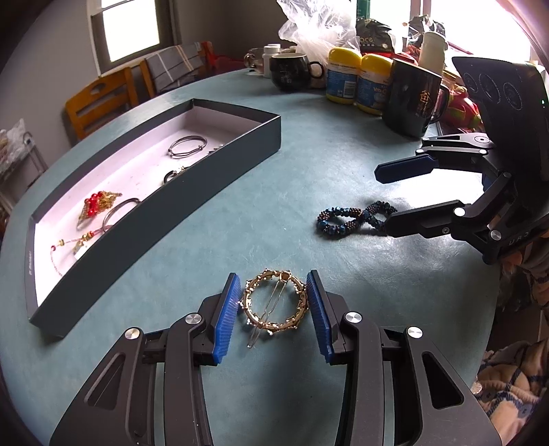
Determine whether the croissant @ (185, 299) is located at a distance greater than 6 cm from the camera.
I don't see a croissant.
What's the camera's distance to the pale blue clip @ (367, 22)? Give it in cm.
I can't tell, because I don't see any pale blue clip.
Give me the depth of the dark box @ (192, 191). Give it in cm.
15.4 cm or so.
What's the camera depth reading for point (108, 322)? Give it in cm.
Maybe 10.6 cm.
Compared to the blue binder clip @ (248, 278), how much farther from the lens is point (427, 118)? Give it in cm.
I don't see the blue binder clip anywhere in the frame.
